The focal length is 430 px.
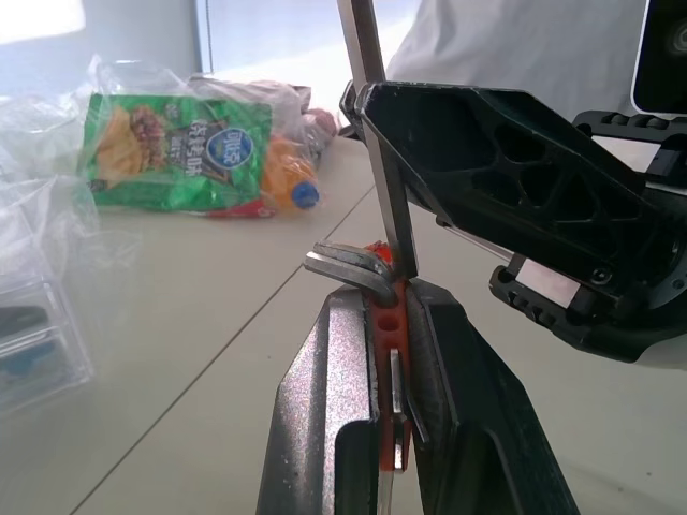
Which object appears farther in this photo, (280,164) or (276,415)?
(280,164)

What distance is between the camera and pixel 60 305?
236mm

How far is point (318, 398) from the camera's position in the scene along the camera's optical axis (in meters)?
0.06

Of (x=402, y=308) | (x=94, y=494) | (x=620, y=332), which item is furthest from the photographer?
(x=94, y=494)

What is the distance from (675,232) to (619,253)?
0.01 metres

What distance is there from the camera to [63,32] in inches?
28.98

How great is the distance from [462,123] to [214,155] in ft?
1.39

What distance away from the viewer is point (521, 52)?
0.63 m

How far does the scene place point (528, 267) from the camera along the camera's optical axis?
120 millimetres

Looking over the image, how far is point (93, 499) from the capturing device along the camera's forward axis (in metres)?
0.22

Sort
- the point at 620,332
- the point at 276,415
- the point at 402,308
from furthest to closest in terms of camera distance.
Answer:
the point at 620,332 > the point at 402,308 > the point at 276,415

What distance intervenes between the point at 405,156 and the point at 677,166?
2.81 inches

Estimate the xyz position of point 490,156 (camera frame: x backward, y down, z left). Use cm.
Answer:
(-7.8, -1.9, -2.7)

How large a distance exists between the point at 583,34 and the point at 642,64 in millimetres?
598

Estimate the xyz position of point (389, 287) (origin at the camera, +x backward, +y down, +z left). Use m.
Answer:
(-0.086, 0.006, -0.009)

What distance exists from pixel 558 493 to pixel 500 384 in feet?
0.05

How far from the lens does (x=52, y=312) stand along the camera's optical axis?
0.776ft

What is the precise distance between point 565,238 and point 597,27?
0.66 m

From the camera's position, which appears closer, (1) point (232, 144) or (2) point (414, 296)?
(2) point (414, 296)

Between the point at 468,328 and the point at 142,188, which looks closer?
the point at 468,328

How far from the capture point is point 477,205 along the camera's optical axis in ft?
0.26

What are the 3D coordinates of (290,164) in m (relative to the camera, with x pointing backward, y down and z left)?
(-0.449, -0.101, 0.057)

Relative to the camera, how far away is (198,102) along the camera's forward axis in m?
0.47
